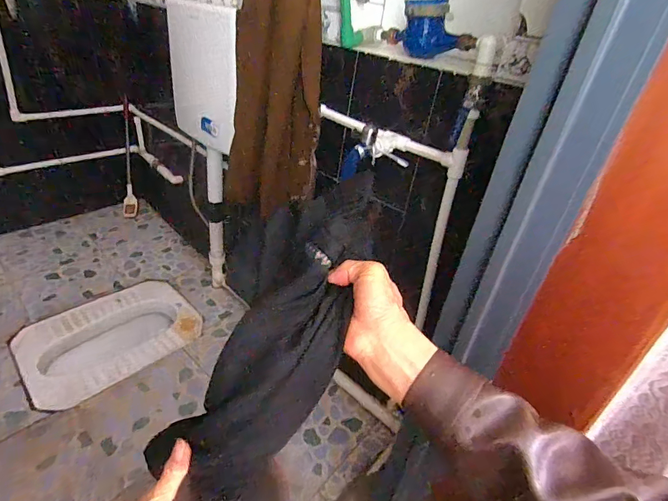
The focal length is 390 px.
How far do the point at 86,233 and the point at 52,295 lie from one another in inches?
12.65

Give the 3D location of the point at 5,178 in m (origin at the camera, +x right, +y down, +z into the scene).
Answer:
(-1.170, -0.261, 1.330)

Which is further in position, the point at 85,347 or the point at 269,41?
the point at 85,347

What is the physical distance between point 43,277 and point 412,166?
4.219 feet

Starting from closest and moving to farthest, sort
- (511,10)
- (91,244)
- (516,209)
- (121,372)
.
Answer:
(516,209) → (511,10) → (121,372) → (91,244)

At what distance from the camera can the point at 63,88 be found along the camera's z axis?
1.29 m

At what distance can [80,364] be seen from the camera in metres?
1.09

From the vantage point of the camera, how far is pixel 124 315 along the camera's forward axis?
1.26m

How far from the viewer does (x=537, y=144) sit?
0.36 metres

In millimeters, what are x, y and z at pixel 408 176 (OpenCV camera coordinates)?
(153, -156, 787)

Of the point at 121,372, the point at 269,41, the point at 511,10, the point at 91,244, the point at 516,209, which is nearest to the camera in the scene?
the point at 516,209

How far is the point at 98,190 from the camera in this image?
155.7 cm

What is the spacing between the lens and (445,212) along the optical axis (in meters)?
0.76

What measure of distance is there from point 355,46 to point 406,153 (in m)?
0.26

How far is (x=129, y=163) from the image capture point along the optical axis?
5.135ft

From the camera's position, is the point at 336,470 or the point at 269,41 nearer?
the point at 269,41

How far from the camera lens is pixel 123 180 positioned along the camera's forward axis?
1.59m

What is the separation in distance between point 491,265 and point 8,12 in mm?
1495

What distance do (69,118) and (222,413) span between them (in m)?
1.22

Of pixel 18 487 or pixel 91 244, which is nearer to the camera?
pixel 18 487

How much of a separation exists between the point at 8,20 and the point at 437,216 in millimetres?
1377

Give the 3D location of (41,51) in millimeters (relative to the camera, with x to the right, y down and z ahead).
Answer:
(-955, -652, 1189)

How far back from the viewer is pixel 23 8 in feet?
3.58
